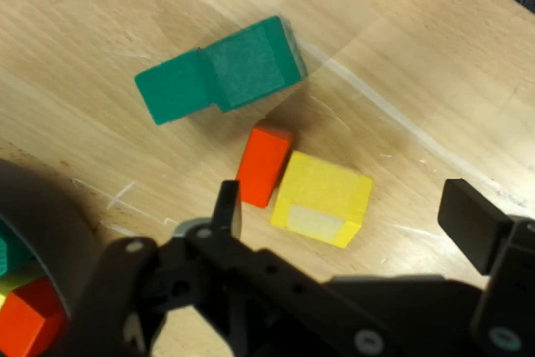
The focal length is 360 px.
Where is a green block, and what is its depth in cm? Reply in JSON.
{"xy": [249, 66], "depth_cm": 14.6}
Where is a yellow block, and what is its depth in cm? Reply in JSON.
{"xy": [324, 190], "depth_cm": 16.5}
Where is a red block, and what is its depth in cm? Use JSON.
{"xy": [267, 150], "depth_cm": 17.0}
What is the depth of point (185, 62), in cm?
15.4
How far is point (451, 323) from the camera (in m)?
0.079
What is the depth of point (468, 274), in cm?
20.6
